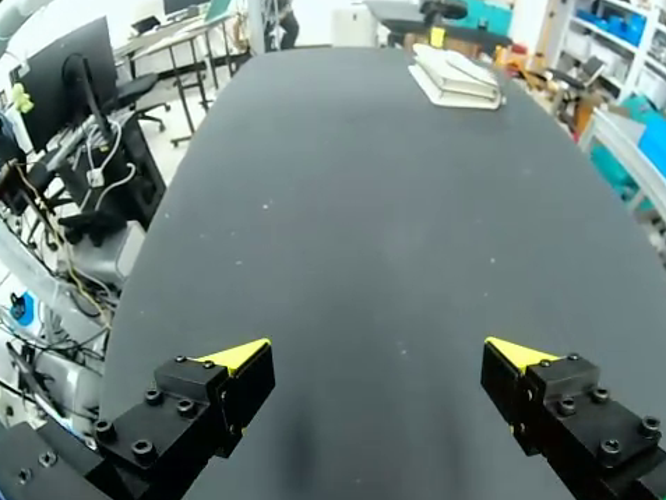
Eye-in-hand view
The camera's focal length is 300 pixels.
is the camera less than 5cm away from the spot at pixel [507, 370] No.
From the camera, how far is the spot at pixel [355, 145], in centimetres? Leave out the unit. 37.2
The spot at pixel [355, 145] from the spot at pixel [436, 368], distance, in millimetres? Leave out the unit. 288
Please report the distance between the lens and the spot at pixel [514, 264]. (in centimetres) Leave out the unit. 25.1
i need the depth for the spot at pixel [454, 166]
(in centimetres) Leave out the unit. 34.2
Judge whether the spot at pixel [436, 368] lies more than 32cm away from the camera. No.
